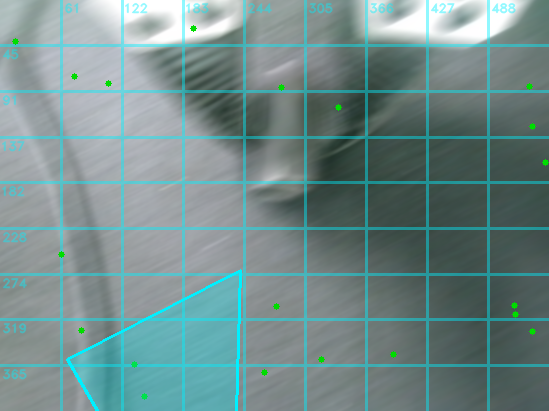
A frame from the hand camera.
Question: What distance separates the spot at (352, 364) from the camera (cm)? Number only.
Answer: 11.4

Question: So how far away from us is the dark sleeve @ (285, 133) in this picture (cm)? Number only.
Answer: 11.3

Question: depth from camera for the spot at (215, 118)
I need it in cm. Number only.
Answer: 10.7

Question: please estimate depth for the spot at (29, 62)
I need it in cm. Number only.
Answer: 13.8

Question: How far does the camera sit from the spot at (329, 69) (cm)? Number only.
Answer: 13.4

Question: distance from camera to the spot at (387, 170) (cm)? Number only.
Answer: 12.3

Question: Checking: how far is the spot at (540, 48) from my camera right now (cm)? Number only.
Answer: 12.7

